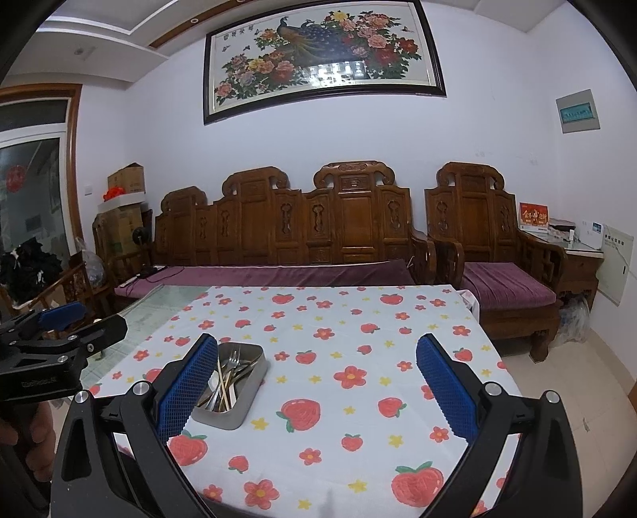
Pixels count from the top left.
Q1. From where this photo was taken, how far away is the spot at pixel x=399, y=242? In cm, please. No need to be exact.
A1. about 147 centimetres

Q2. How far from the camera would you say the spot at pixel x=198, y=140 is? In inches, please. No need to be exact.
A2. about 64 inches

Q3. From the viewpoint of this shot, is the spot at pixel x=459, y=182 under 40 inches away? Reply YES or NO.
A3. NO

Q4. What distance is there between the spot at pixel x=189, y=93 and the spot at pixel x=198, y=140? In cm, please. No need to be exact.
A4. about 51 centimetres

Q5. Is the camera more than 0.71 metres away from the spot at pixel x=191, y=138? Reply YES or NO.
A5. YES

